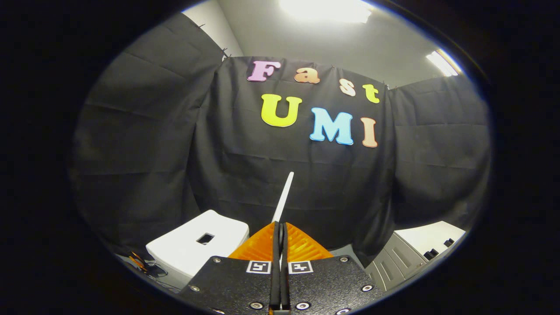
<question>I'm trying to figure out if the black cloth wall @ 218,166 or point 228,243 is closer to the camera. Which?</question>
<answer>Point 228,243, I think.</answer>
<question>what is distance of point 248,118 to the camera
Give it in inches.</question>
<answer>It's 37.5 inches away.</answer>
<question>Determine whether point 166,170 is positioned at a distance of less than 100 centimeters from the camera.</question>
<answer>yes</answer>
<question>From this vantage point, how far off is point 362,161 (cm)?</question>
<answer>It's roughly 104.2 centimeters from the lens.</answer>
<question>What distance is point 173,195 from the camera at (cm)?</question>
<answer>It's 63.9 centimeters away.</answer>
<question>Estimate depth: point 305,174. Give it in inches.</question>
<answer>It's roughly 39.1 inches from the lens.</answer>
